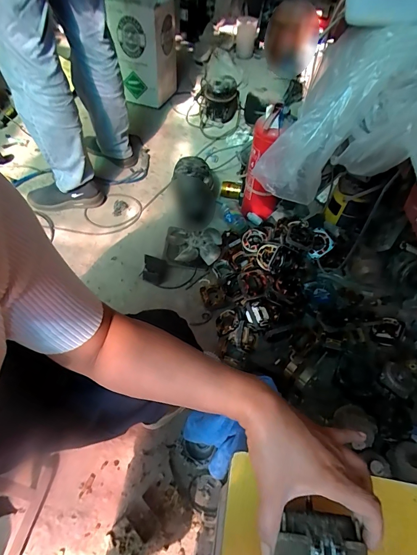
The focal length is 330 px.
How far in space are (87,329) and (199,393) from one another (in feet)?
0.43

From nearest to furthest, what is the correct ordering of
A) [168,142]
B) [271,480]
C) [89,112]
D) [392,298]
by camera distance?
1. [271,480]
2. [392,298]
3. [89,112]
4. [168,142]

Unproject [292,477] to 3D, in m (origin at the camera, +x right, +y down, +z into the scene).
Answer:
(0.075, 0.177, 0.288)

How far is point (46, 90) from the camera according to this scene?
2.977 ft

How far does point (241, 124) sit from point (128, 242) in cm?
86.9

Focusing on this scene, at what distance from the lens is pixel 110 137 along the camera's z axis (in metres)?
1.25

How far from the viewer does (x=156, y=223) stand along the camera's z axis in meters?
1.19

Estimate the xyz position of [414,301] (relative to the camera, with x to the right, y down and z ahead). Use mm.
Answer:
(625, 73, 989)

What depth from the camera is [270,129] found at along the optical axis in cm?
93.4

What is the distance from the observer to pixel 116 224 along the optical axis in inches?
46.85

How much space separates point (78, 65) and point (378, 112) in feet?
3.23

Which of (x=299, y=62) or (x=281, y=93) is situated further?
(x=299, y=62)

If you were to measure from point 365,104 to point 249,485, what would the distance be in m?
0.59

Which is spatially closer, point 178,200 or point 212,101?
point 178,200

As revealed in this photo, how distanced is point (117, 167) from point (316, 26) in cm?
132.2

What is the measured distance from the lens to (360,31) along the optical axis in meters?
0.58

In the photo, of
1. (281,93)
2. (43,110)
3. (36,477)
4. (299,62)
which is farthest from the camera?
(299,62)

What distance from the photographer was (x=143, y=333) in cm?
36.8

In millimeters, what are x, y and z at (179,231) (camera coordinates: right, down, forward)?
(-102, -163, 1154)

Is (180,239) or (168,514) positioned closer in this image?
(168,514)

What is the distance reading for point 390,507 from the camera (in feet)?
1.21

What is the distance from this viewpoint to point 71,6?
90.2 cm

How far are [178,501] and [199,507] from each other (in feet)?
0.16
